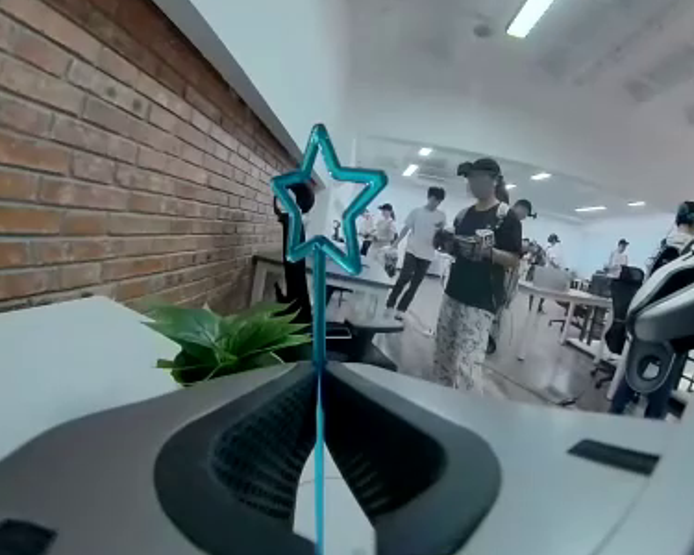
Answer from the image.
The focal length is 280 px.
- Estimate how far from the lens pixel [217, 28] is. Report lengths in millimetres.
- ~485 millimetres
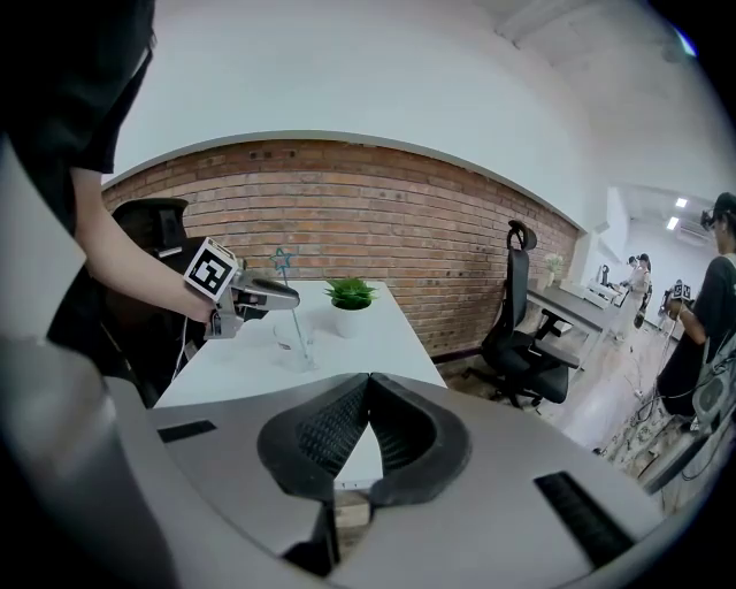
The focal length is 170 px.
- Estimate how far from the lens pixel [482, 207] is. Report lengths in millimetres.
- ~956 millimetres
